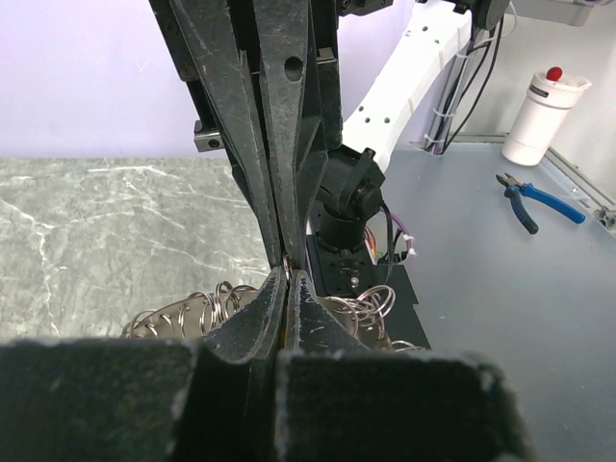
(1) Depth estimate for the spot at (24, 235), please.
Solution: 50.2 cm
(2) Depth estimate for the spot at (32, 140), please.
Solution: 66.1 cm
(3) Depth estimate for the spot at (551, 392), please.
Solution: 39.3 cm
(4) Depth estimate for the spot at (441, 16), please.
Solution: 40.8 cm
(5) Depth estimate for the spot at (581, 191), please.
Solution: 69.0 cm
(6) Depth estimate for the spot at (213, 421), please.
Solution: 4.4 cm
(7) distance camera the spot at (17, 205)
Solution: 54.5 cm
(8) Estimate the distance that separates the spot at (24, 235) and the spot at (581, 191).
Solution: 91.3 cm
